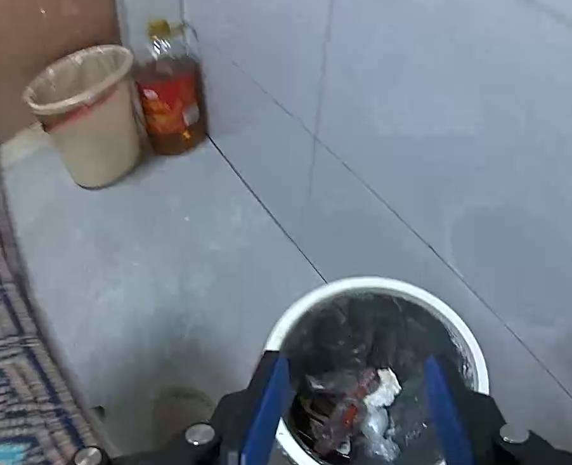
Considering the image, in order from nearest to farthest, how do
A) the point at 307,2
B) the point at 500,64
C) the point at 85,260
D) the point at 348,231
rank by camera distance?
the point at 500,64
the point at 307,2
the point at 348,231
the point at 85,260

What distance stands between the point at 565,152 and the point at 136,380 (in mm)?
718

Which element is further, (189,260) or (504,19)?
(189,260)

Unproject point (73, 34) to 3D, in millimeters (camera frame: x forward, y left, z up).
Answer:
(870, 616, 547)

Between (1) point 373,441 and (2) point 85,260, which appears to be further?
(2) point 85,260

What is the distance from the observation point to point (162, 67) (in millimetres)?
838

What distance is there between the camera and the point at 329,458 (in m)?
0.445

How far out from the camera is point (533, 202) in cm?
28.7

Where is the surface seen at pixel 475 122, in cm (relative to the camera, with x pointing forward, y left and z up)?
(30.9, -16.5, 10.1)

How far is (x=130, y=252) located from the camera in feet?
2.685

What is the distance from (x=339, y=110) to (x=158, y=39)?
563mm

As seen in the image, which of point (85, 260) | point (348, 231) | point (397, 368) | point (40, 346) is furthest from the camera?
point (85, 260)

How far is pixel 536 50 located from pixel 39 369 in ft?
1.271

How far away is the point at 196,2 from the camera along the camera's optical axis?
753mm

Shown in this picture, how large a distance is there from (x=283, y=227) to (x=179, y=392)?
0.407 m

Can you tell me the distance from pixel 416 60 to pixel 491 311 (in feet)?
0.939

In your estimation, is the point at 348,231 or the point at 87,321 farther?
the point at 87,321

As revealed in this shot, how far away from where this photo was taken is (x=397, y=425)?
500mm

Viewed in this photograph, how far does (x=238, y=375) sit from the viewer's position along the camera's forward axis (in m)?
0.653

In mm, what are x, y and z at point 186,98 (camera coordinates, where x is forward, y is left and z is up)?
(902, 254, 326)

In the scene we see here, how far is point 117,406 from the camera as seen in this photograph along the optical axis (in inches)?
24.05

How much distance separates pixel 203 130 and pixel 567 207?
3.026 ft

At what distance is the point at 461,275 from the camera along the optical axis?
0.414 m
